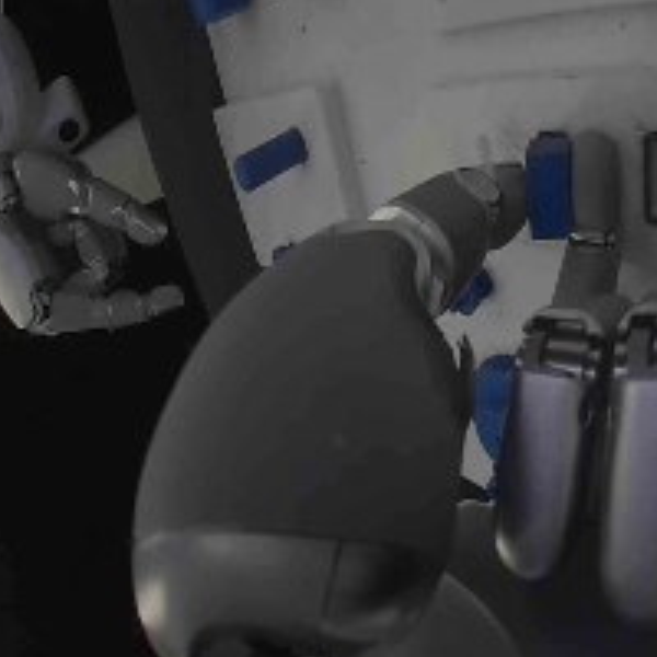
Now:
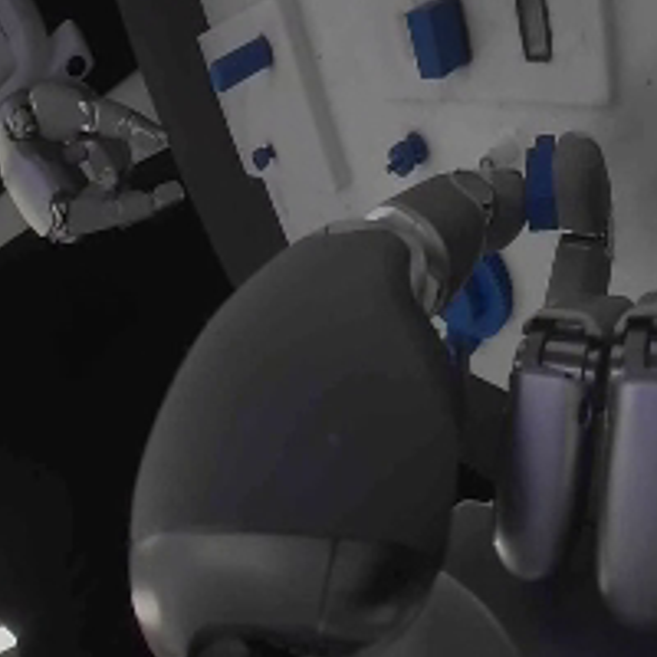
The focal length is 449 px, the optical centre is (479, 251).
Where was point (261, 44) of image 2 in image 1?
[293, 138]
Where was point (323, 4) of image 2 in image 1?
[375, 108]
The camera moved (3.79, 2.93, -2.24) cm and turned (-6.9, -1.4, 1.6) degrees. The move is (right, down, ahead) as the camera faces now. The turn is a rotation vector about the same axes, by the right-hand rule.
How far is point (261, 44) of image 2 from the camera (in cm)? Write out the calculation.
Same point in image 1: (293, 138)
Lens distortion: too large to triangulate
Depth by eye ≈ 23.8 cm
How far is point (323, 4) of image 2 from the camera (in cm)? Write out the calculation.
Same point in image 1: (375, 108)
Lens distortion: too large to triangulate
Depth by eye ≈ 21.6 cm
